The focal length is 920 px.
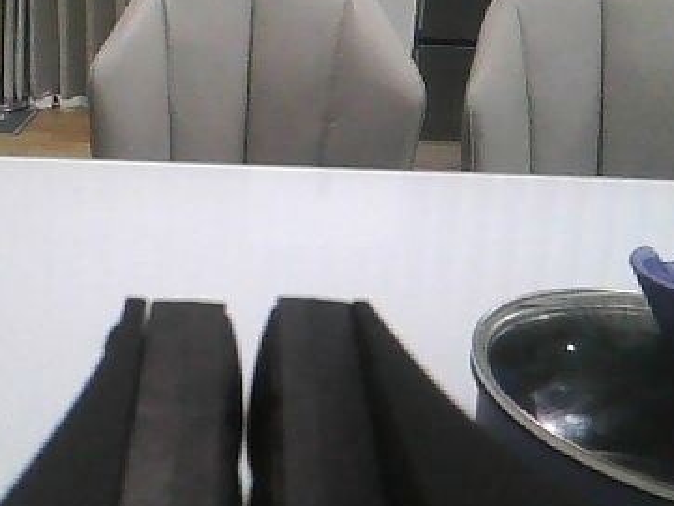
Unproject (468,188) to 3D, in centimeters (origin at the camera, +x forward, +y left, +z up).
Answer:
(90.4, -12.7, 6.3)

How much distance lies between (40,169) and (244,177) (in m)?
0.196

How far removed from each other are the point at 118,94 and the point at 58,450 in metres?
1.230

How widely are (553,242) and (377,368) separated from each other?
2.341 ft

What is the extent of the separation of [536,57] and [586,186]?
1.649ft

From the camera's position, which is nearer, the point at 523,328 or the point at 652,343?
the point at 652,343

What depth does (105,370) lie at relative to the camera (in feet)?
0.316

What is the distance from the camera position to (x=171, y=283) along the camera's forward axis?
2.125ft

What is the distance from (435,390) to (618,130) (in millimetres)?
1418

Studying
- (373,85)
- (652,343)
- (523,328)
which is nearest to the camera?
(652,343)

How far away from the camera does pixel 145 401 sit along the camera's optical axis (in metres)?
0.092

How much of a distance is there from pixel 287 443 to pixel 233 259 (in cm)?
61.3

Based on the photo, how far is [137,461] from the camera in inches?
3.34

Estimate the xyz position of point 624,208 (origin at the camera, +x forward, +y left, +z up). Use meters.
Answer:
(0.887, -0.266, 0.043)

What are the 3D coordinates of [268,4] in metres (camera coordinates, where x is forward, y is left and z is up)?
(1.380, 0.104, 0.381)

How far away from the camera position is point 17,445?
0.460m

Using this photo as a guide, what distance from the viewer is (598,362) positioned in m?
0.397

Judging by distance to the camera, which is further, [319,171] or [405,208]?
[319,171]

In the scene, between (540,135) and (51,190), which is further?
(540,135)

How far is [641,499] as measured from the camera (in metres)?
0.327

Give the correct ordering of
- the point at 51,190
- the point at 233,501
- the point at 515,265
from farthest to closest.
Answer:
the point at 51,190, the point at 515,265, the point at 233,501

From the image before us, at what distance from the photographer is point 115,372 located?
0.315 ft

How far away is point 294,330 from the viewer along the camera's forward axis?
4.18 inches
